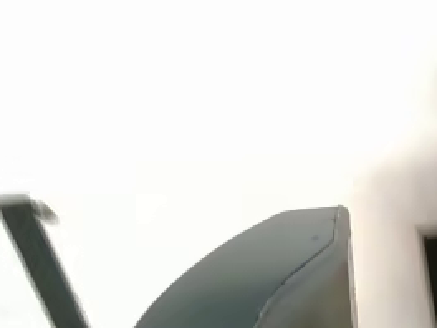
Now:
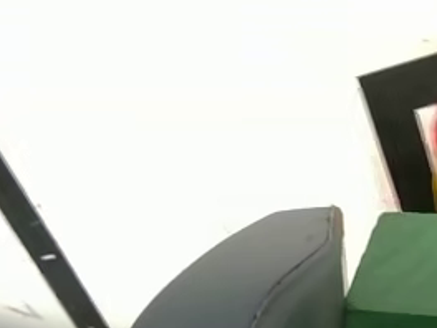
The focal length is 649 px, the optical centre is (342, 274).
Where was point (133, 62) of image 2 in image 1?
[208, 189]
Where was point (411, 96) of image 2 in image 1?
out of view
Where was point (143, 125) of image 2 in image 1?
[205, 243]
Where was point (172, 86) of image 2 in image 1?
[242, 216]
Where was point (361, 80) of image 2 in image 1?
[422, 236]
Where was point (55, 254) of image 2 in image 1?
out of view
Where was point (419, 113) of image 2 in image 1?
out of view
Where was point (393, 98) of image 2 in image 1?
out of view
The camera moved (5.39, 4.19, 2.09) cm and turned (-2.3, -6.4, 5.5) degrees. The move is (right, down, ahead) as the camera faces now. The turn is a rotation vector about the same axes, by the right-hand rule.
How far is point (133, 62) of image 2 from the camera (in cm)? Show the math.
Match in image 1: (208, 189)
Lens distortion: small
Corrected for the turn = (208, 189) rotated by (2.3, 6.4, -5.5) degrees = (273, 174)
Parallax in x = 273 - 133 = 140 px
Pixels from centre = 273 - 342 = -69 px
Depth = (focal length · move right - pixels from centre · move ahead) / parallax = (649 · 5.39 - (-69) · 2.09) / 140 = (3498.11 - (-144.21)) / 140 = 3642.32 / 140 = 26.0 cm
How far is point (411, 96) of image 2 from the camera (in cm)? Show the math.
Match in image 1: out of view, so can't triangulate
Estimated depth ≈ 24.3 cm
